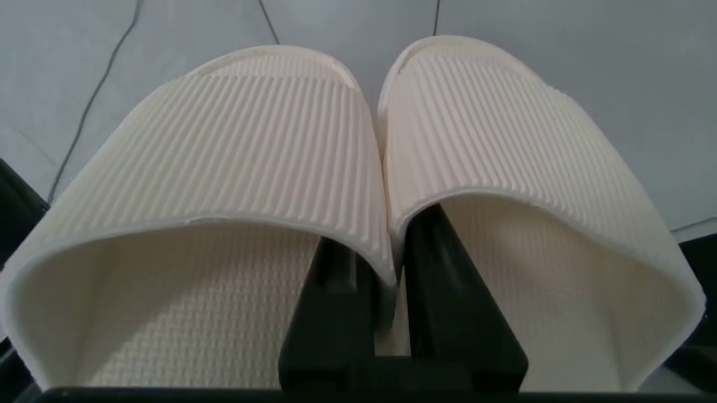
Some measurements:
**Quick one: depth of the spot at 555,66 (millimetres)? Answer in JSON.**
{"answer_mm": 414}

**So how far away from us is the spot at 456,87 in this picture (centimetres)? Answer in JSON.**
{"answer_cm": 13.1}

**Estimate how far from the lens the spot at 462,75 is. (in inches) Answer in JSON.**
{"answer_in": 5.4}

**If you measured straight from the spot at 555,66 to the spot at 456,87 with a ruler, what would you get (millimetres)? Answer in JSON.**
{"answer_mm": 360}

